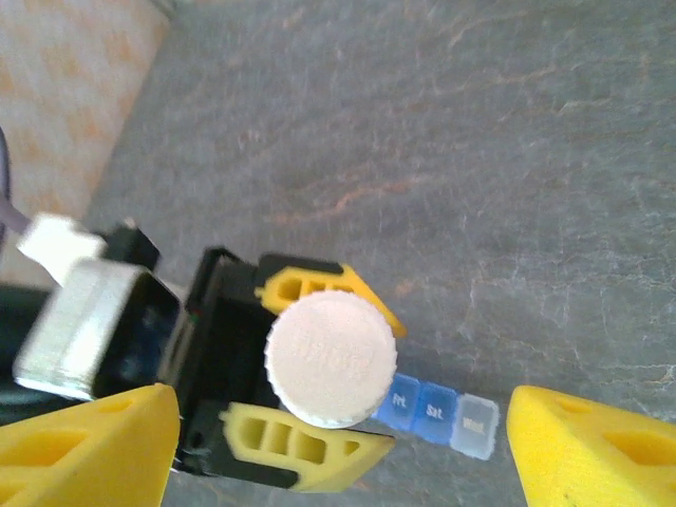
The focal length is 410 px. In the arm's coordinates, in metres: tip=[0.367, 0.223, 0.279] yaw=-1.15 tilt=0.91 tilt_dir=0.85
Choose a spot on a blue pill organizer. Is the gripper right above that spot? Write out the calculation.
Blue pill organizer: pixel (439, 404)
Going straight down, the gripper lands at: (397, 403)
Gap right in the picture ~ -0.044 m (as if seen from straight overhead; perspective puts the point's pixel right of the landing spot)
Gap up in the picture ~ -0.002 m
Picture right, in the arm's axes = (cos(yaw), sin(yaw)) = (cos(-1.15), sin(-1.15)) = (0.408, -0.913)
Picture up, in the arm's axes = (-sin(yaw), cos(yaw)) = (0.913, 0.408)
Move = gap right * picture right + gap up * picture up = -0.044 * (0.408, -0.913) + (-0.002) * (0.913, 0.408) = (-0.020, 0.039) m
Goal = tip + move = (0.367, 0.223) + (-0.020, 0.039) = (0.347, 0.262) m
Distance to move = sqrt((-0.020)**2 + 0.039**2) = 0.044 m
Lined up (within 0.02 m)? 0.044 >= 0.02, so no
